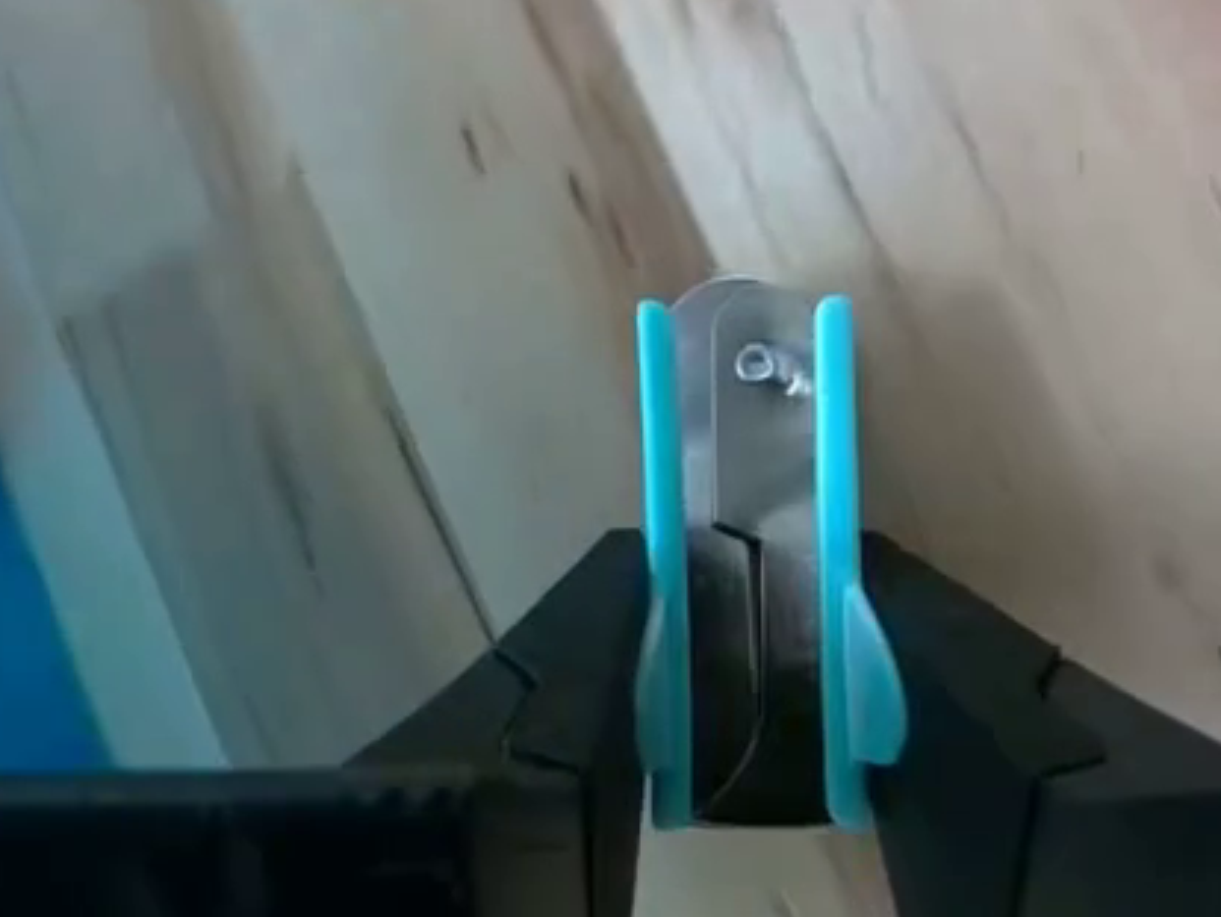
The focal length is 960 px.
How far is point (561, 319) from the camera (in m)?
0.109
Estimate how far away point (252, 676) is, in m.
0.119
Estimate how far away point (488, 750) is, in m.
0.061
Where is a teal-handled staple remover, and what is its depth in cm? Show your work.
Location: (771, 700)
Opposite edges: (771, 287), (771, 824)
Span in pixels = 824 - 287 = 537 px
Physical span ≈ 5.4 cm
Distance = focal length * physical span / span in pixels = 960 * 5.4 / 537 = 9.7 cm
